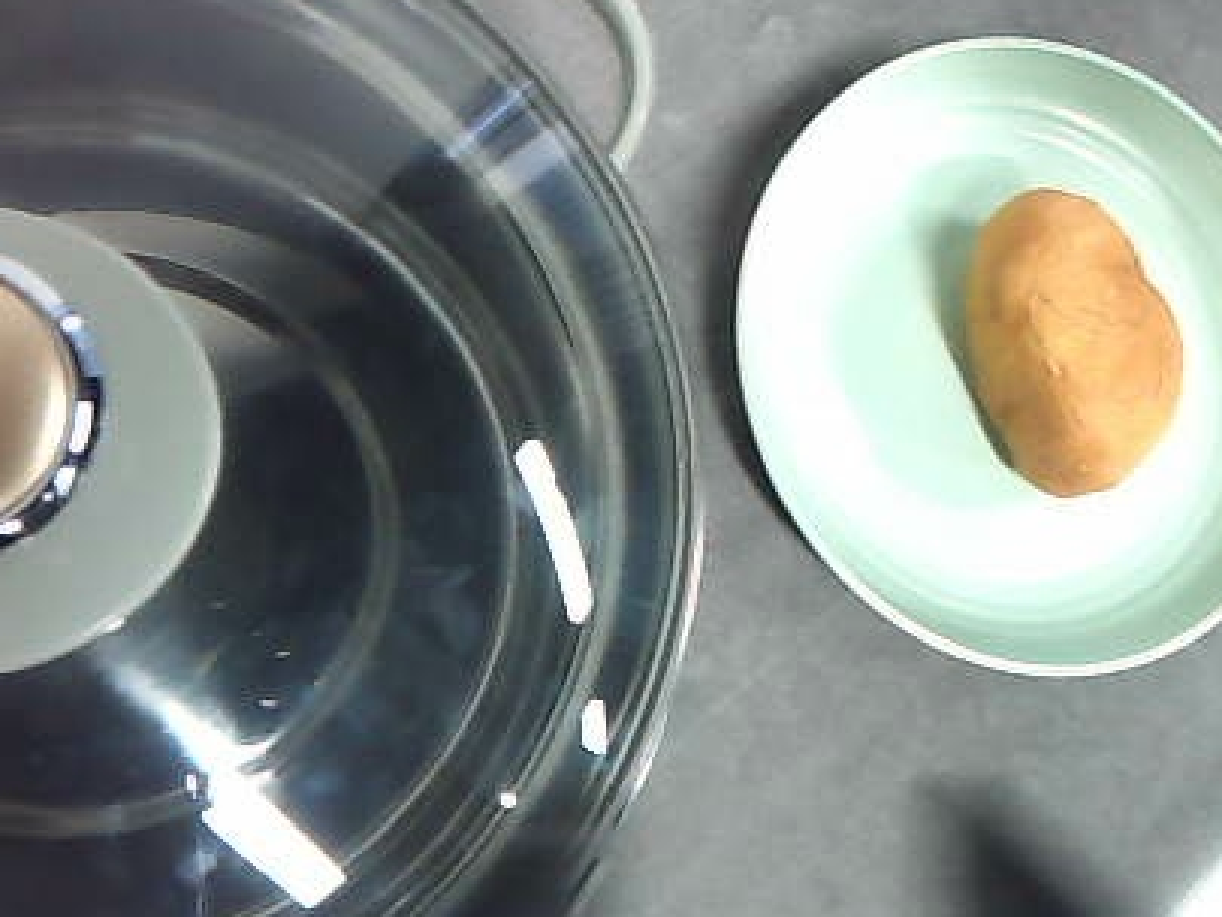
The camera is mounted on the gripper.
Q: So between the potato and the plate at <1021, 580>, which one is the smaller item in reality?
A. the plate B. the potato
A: B
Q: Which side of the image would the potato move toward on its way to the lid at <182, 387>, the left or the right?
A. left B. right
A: A
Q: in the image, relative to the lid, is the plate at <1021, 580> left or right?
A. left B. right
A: B
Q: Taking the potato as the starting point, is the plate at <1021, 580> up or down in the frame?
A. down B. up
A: A
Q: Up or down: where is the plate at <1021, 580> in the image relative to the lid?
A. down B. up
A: A
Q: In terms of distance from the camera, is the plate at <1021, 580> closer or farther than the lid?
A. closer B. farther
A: B
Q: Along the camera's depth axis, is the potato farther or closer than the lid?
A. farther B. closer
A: A
